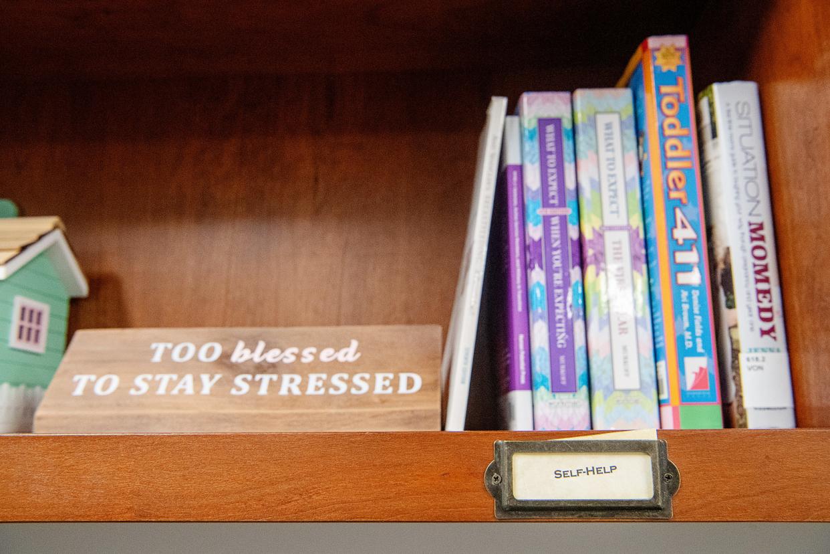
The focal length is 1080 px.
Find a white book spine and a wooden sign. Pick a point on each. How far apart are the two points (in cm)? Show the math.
White book spine: pixel (472, 273), depth: about 64.2 cm
Wooden sign: pixel (246, 379), depth: about 65.0 cm
Difference across the image: about 14.9 cm
Depth difference = 65.0 - 64.2 = 0.8 cm
Straight-line distance = sqrt(difference across the image^2 + depth difference^2) = sqrt(14.9^2 + 0.8^2) = 14.9 cm
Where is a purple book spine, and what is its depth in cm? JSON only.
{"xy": [513, 286], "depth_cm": 65.3}
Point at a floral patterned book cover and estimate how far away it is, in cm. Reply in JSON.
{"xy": [554, 264], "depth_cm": 65.2}
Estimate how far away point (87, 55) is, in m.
0.79
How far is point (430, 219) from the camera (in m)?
0.80
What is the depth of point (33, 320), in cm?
72.3
